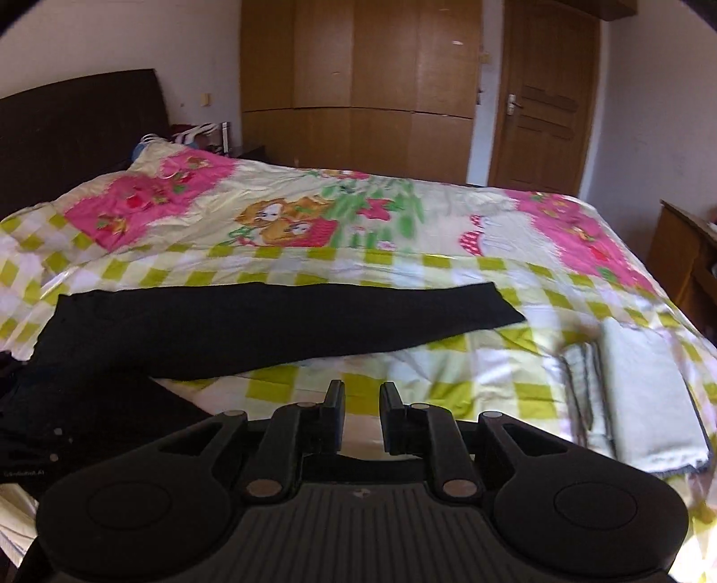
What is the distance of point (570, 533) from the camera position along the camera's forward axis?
3.9 centimetres

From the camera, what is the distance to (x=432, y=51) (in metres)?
1.659

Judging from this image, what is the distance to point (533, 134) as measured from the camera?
2.286m

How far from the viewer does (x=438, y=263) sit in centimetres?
65.4

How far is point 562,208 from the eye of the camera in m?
1.072

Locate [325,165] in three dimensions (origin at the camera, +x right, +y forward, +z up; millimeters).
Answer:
(-227, 2272, 1058)

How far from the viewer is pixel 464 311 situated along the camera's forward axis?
0.524m

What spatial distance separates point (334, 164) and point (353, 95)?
534 millimetres

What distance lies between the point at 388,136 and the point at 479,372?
6.910 ft

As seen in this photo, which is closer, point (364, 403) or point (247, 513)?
point (247, 513)

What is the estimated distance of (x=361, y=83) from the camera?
1.877m

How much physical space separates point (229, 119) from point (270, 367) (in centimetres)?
228.1

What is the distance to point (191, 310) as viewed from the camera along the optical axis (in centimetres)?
48.1

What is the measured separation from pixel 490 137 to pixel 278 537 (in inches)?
118.21

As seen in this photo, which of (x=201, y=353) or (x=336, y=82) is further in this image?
(x=336, y=82)

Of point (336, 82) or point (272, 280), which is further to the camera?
point (336, 82)

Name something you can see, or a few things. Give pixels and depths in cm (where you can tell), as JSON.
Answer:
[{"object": "bed", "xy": [447, 367], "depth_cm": 42.8}, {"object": "folded pale laundry", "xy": [645, 394]}]

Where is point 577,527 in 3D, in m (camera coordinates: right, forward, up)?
(0.039, 0.040, -0.038)
